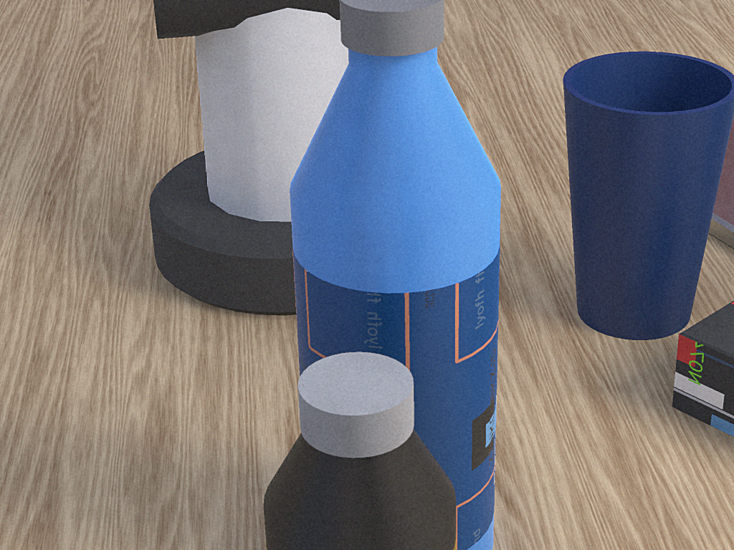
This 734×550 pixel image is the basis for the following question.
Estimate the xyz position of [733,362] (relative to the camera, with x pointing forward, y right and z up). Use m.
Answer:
(0.546, 0.138, -0.033)

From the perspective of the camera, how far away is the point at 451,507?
1.272ft

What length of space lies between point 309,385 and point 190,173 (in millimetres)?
343

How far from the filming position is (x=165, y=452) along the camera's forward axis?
0.560 meters

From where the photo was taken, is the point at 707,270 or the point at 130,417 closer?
the point at 130,417

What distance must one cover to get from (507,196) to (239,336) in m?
0.186

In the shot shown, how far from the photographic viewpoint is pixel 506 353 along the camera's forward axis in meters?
0.618

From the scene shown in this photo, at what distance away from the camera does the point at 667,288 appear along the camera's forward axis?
2.002 ft

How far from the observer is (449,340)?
43.8cm

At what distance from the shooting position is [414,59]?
41.3cm

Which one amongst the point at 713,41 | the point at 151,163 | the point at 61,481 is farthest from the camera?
the point at 713,41

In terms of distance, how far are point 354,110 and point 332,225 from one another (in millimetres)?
34

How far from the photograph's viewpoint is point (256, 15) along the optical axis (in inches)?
23.93

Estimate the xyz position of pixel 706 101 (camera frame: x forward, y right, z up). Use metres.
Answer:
(0.613, 0.143, 0.073)

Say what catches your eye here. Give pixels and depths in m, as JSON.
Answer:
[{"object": "cup", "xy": [643, 185], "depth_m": 0.581}]

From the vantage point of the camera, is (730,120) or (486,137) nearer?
(730,120)

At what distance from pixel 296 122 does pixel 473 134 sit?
209 mm

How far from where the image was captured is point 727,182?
732 millimetres
